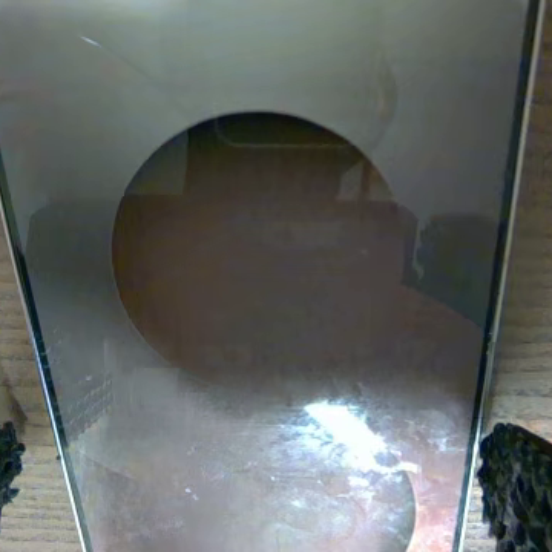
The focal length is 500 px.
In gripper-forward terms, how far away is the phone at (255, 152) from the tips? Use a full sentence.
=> Only counting the approach direction, the phone is forward of the fingertip plane by 0.3 inches.
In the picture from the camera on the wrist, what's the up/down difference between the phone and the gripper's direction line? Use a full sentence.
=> In the end effector frame, the vertical misalignment between the approach axis and the phone is 2.2 inches up.
